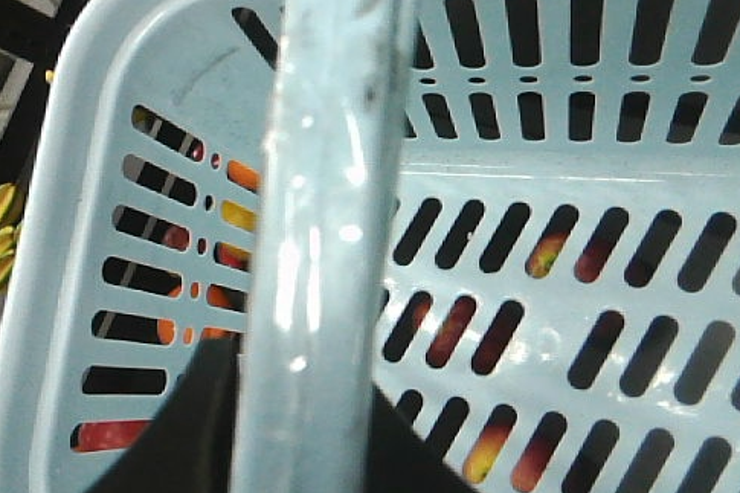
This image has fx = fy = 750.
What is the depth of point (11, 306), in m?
0.21
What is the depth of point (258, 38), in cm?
25.2
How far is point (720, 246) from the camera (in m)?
0.28
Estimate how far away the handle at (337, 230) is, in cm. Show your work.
Real span ≈ 1.5 cm
Endpoints: (260, 221), (388, 237)
Apparent span = √((388 − 260)² + (237 − 221)²) = 129 px
Distance from the camera = focal length × real span / apparent span = 750 × 1.5 / 129 = 8.7 cm
